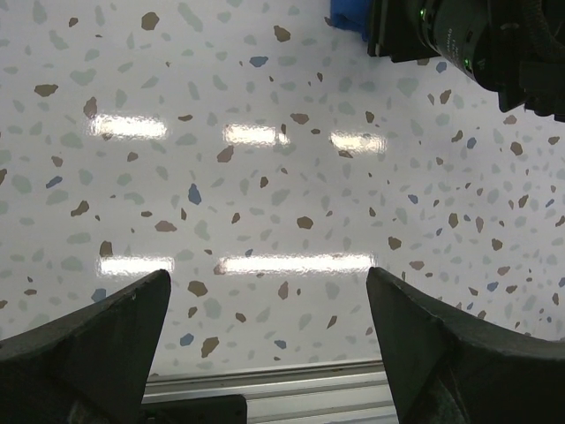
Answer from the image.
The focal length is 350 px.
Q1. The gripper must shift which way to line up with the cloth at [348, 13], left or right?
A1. right

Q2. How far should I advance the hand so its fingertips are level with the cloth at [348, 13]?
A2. roughly 30.7 cm

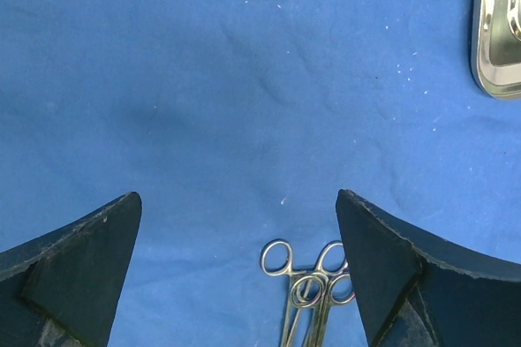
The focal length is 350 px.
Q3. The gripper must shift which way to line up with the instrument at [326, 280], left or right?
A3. right

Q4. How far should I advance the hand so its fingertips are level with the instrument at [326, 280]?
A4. roughly 1.2 cm

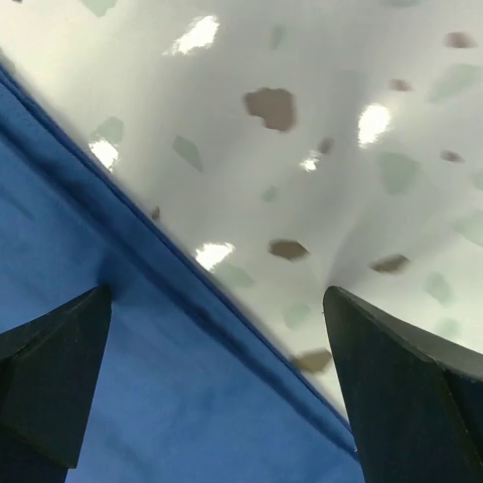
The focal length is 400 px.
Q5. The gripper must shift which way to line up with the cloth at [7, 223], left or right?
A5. left

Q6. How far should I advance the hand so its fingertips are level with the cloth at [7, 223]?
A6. roughly 1.5 cm

